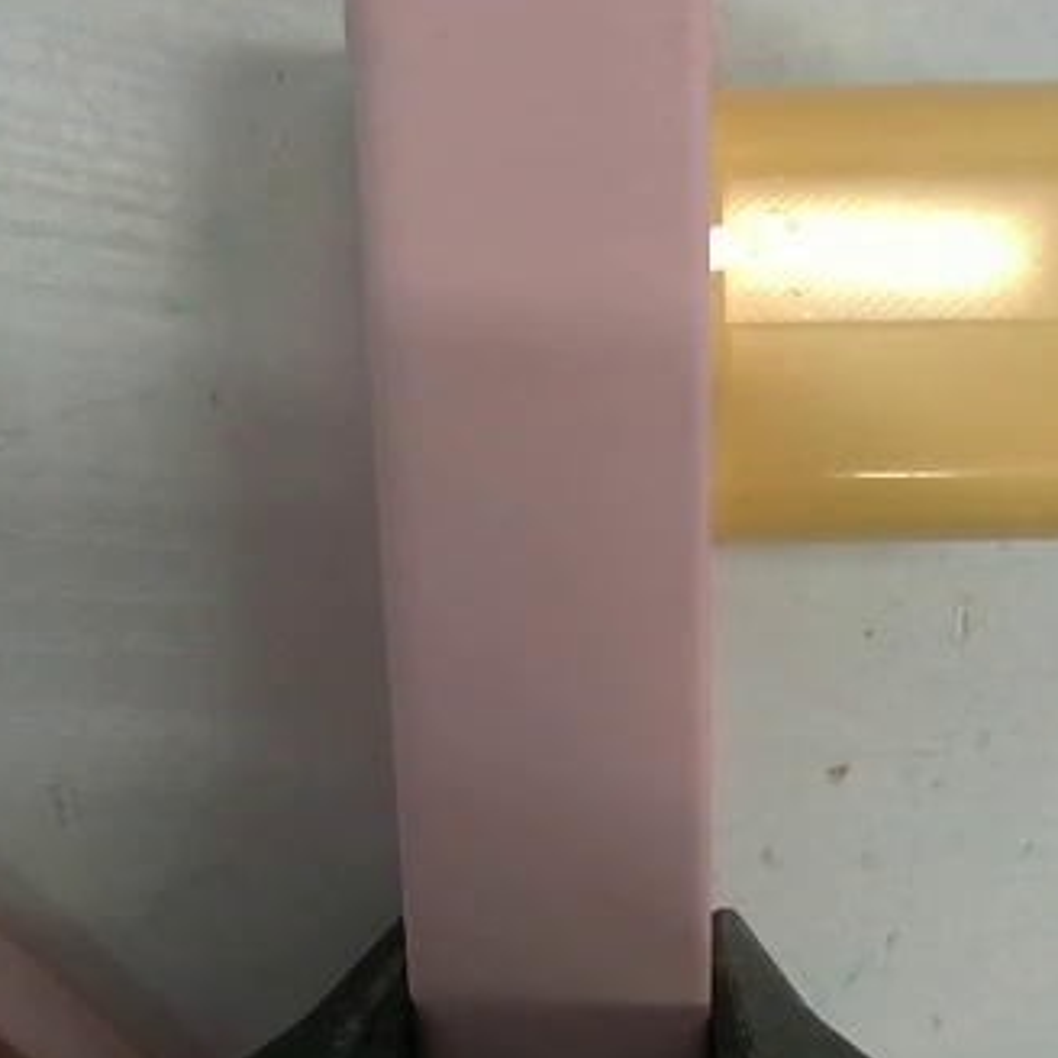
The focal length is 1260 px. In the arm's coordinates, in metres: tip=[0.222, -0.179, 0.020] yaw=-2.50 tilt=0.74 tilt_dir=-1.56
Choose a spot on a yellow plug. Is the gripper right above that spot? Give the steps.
Yellow plug: at (937, 308)
Going straight down, the gripper lands at: (535, 890)
Gap right in the picture ~ 0.021 m
Gap up in the picture ~ 0.069 m
Picture right, in the arm's axes = (cos(yaw), sin(yaw)) = (cos(-2.50), sin(-2.50)) = (-0.801, -0.598)
Picture up, in the arm's axes = (-sin(yaw), cos(yaw)) = (0.598, -0.801)
Move = gap right * picture right + gap up * picture up = 0.021 * (-0.801, -0.598) + 0.069 * (0.598, -0.801) = (0.024, -0.068) m
Goal = tip + move = (0.222, -0.179) + (0.024, -0.068) = (0.246, -0.247) m
Distance to move = sqrt(0.024**2 + (-0.068)**2) = 0.072 m
Lined up (within 0.02 m)? 0.072 >= 0.02, so no
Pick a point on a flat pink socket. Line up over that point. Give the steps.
Flat pink socket: at (533, 420)
Going straight down, the gripper lands at: (535, 890)
Gap right in the picture ~ -0.019 m
Gap up in the picture ~ 0.059 m
Picture right, in the arm's axes = (cos(yaw), sin(yaw)) = (cos(-2.50), sin(-2.50)) = (-0.801, -0.598)
Picture up, in the arm's axes = (-sin(yaw), cos(yaw)) = (0.598, -0.801)
Move = gap right * picture right + gap up * picture up = -0.019 * (-0.801, -0.598) + 0.059 * (0.598, -0.801) = (0.051, -0.036) m
Goal = tip + move = (0.222, -0.179) + (0.051, -0.036) = (0.273, -0.215) m
Distance to move = sqrt(0.051**2 + (-0.036)**2) = 0.062 m
Already lined up (within 0.02 m)? 0.062 >= 0.02, so no
